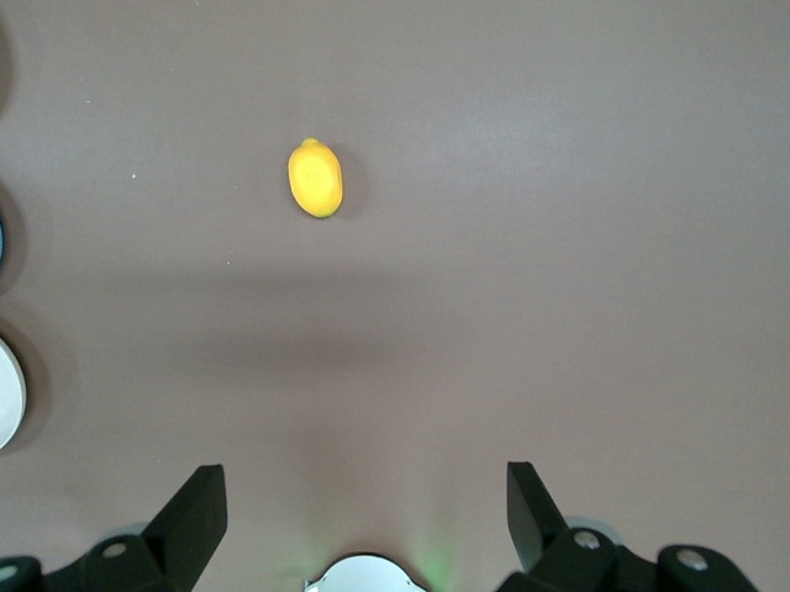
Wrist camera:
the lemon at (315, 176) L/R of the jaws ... left
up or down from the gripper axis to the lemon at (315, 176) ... up
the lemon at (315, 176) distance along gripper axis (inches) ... 15.8
